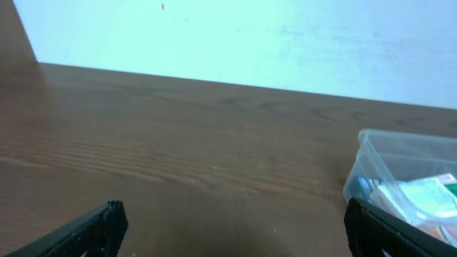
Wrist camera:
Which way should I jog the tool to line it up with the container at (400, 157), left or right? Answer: Right.
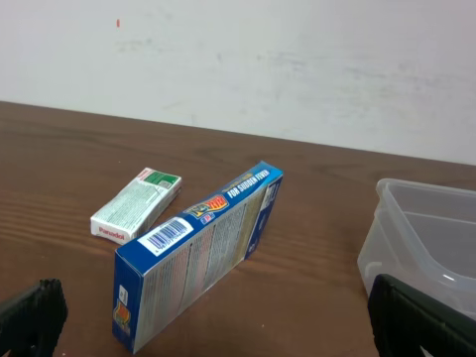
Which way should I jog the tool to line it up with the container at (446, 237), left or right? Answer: Right.
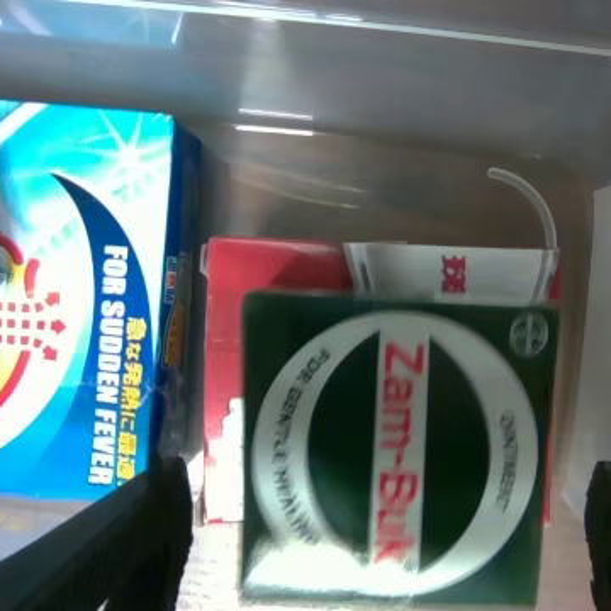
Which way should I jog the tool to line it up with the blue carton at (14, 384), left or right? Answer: Left.
